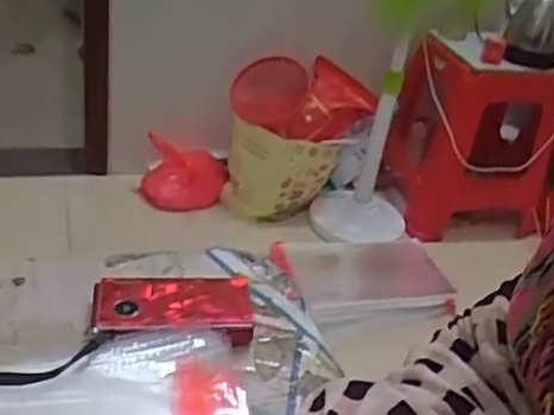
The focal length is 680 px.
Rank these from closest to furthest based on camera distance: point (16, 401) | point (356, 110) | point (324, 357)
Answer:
point (16, 401) → point (324, 357) → point (356, 110)

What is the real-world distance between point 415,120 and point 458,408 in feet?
6.950

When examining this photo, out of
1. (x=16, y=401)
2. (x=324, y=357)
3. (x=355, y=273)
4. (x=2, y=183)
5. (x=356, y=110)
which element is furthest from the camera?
(x=356, y=110)

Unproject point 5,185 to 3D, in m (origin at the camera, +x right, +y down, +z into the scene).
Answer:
(-0.792, -0.064, 1.962)

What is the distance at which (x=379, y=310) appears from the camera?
165.7cm

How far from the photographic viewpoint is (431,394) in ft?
1.147

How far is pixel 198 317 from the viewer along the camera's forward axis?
444mm

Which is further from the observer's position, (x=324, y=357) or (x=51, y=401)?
(x=324, y=357)

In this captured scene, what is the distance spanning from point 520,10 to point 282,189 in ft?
2.948

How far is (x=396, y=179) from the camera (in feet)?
7.829

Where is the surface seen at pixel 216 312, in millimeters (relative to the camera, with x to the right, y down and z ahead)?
(-40, 70, 452)

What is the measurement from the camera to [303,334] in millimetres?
476

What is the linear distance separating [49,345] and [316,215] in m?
1.564

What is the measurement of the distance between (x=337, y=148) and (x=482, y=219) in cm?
52.8

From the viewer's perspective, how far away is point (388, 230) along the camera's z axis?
6.732ft

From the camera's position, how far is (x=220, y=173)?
201.9 centimetres

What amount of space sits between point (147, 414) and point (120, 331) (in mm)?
82

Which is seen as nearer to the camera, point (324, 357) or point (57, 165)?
point (324, 357)

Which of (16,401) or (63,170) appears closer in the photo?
(16,401)

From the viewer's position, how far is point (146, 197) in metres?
2.040

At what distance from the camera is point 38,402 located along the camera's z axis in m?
0.360

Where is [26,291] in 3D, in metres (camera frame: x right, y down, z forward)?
(-0.177, 0.059, 0.476)

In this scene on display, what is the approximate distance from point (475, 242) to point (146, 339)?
1.843 metres
